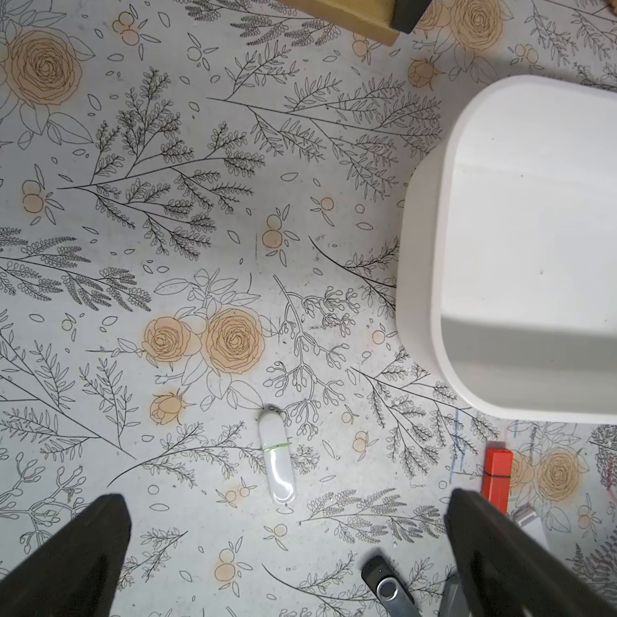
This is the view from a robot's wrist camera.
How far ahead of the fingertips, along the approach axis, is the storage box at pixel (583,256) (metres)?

~0.178 metres

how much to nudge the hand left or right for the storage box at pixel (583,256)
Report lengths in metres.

right: 0.224 metres

